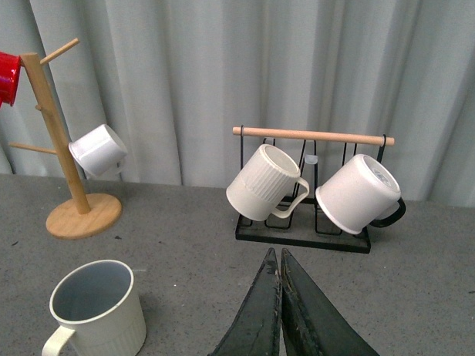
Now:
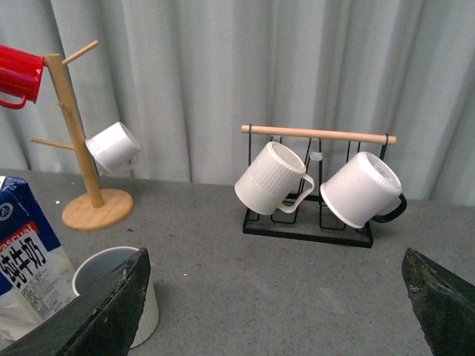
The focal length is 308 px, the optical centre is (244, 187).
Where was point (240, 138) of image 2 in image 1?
[231, 139]
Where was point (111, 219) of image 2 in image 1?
[98, 227]
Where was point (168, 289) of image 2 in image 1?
[157, 301]
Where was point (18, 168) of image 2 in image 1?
[1, 172]
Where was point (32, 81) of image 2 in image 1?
[6, 82]
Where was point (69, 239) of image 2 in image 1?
[53, 248]
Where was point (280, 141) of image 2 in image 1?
[273, 143]
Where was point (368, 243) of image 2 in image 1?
[366, 249]
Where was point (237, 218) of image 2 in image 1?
[229, 223]
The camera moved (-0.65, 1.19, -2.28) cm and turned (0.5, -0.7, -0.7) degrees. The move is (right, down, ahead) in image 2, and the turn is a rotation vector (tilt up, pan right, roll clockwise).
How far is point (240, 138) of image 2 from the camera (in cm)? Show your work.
Same point in image 1: (231, 139)
Lens distortion: small
With the camera's turn undone = (231, 139) rotated by (-0.5, 0.7, 0.7) degrees = (235, 142)
Disparity in x = 235 - 240 = -5 px, too small to triangulate
Estimated depth ≈ 62.7 cm
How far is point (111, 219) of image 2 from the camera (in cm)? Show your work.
Same point in image 1: (98, 227)
Lens distortion: small
With the camera's turn undone = (98, 227) rotated by (-0.5, 0.7, 0.7) degrees = (102, 228)
Disparity in x = 102 - 111 = -9 px, too small to triangulate
Estimated depth ≈ 56.6 cm
